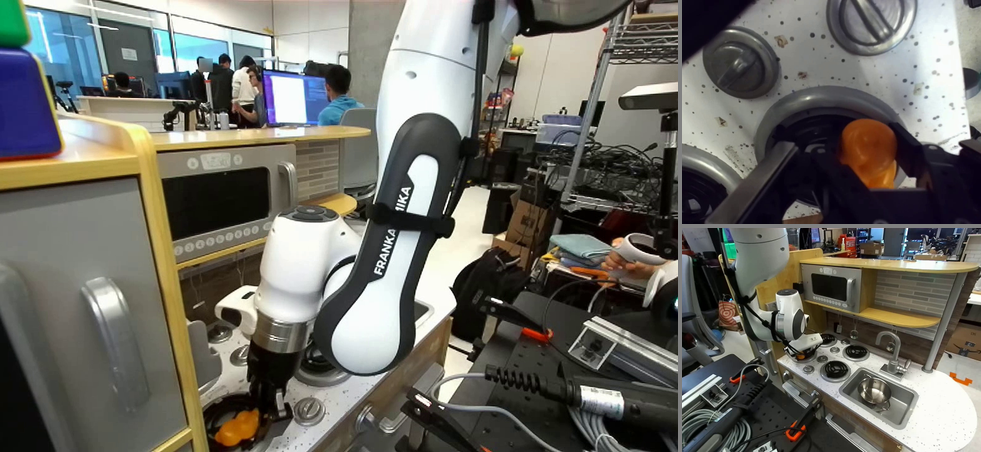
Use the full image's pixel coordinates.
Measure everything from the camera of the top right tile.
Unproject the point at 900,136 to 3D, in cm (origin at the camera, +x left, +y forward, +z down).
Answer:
(-4.4, 14.7, 1.5)

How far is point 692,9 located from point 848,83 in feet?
0.369

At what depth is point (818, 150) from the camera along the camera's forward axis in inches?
4.95

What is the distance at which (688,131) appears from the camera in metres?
0.205

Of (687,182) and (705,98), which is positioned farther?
(687,182)

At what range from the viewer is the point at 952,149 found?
18.7 centimetres

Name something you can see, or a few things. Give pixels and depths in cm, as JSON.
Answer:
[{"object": "glossy orange rounded toy", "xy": [868, 140], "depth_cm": 14.3}]

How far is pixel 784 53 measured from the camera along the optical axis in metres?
0.159

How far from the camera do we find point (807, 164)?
11.6 centimetres

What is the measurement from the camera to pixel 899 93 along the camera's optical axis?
16.6 cm

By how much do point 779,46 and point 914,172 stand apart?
117 mm

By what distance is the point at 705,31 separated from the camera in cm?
15.4

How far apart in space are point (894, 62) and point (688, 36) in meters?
0.143

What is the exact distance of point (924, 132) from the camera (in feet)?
0.594

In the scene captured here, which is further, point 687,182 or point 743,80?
point 687,182

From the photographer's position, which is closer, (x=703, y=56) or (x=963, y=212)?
(x=963, y=212)

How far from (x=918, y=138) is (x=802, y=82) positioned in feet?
0.336

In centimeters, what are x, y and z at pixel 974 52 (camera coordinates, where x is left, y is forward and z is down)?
(-43.6, 70.3, -18.2)
